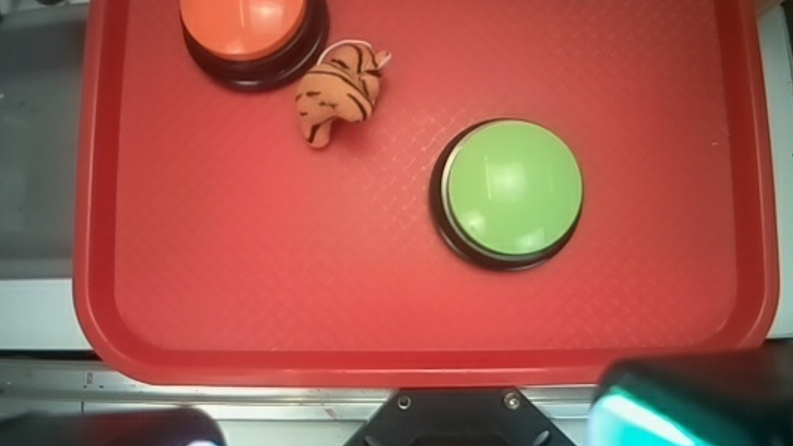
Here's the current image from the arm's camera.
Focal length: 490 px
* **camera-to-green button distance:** 252mm
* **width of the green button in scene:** 73mm
